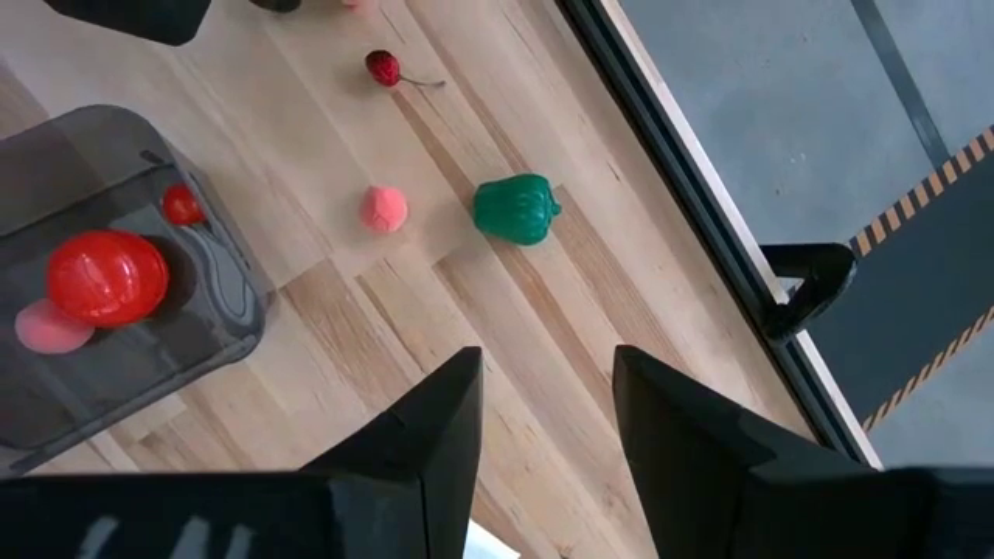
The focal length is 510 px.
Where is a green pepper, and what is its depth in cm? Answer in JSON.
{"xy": [516, 208], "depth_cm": 32.7}
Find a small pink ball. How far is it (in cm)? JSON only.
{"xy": [53, 334], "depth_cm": 27.7}
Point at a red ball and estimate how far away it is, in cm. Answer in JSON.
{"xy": [109, 272], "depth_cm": 27.0}
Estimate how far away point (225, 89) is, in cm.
32.2
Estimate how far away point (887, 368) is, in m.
1.501
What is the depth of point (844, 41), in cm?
147.0
